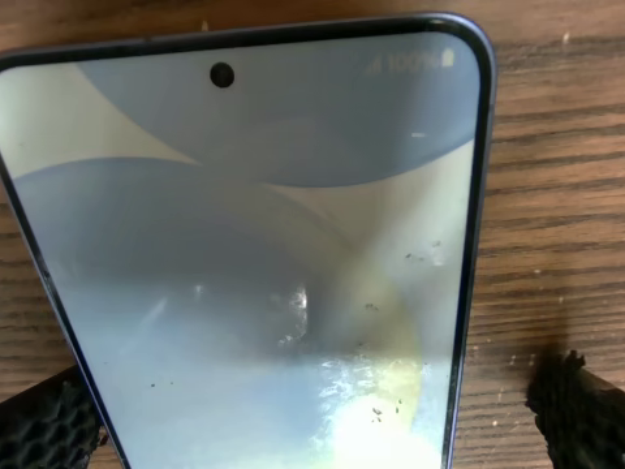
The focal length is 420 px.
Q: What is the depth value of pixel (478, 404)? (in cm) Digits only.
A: 9.9
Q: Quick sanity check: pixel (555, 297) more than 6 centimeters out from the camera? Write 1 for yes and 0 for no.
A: 1
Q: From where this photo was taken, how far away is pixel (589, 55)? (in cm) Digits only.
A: 6.5
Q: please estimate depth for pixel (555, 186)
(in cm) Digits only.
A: 7.5
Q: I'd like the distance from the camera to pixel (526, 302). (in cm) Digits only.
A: 8.6
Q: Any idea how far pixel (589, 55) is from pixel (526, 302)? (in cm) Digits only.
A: 4.7
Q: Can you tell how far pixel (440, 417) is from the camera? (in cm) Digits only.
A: 9.2
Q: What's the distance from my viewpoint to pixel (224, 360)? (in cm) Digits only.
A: 8.2
